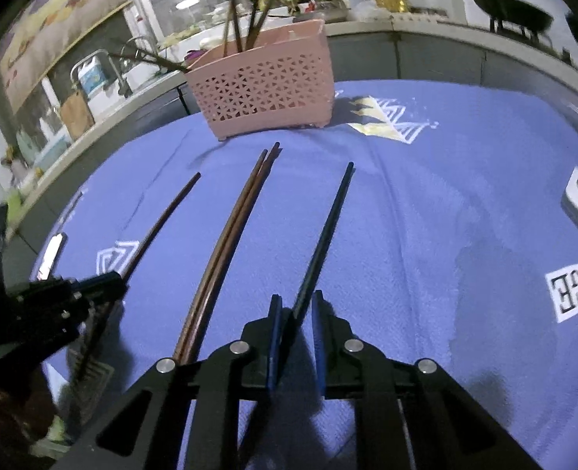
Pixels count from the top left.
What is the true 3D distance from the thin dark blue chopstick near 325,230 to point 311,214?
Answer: 0.7 in
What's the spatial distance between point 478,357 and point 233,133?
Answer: 12.5 in
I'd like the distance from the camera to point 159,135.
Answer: 17.2 in
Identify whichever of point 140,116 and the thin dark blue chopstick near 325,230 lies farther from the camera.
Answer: point 140,116
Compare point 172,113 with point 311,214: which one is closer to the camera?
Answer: point 311,214
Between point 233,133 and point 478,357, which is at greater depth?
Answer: point 233,133
